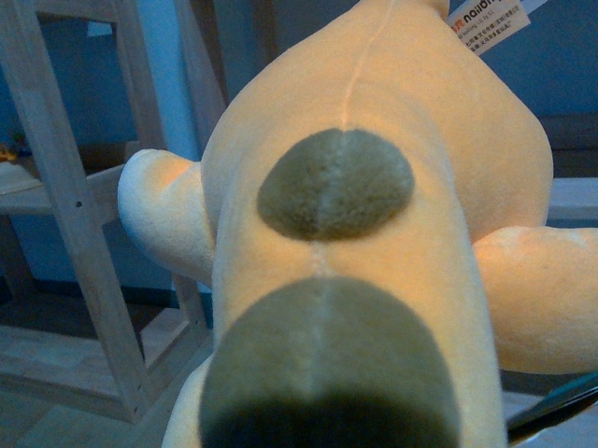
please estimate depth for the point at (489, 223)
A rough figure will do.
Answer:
Approx. 10 cm.
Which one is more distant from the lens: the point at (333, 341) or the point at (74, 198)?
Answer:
The point at (74, 198).
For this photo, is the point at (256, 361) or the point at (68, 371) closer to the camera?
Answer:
The point at (256, 361).
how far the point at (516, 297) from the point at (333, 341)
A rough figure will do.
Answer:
Approx. 6 cm.
